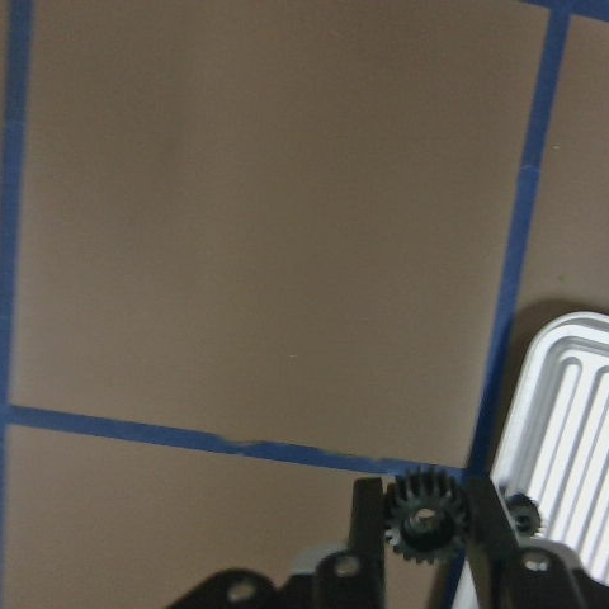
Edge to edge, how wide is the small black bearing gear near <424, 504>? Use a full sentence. The small black bearing gear near <424, 504> is approximately 1.9 cm in width.
